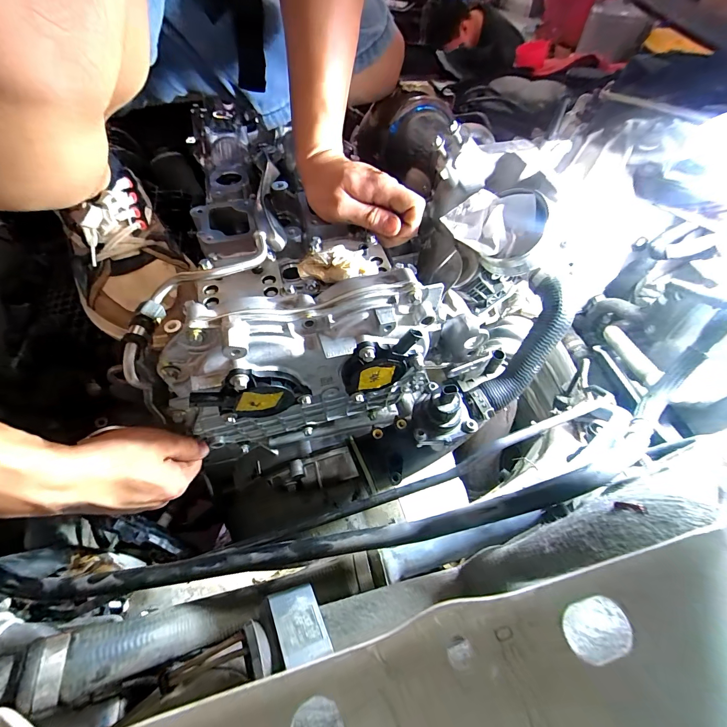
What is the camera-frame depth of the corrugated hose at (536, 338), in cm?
31.5
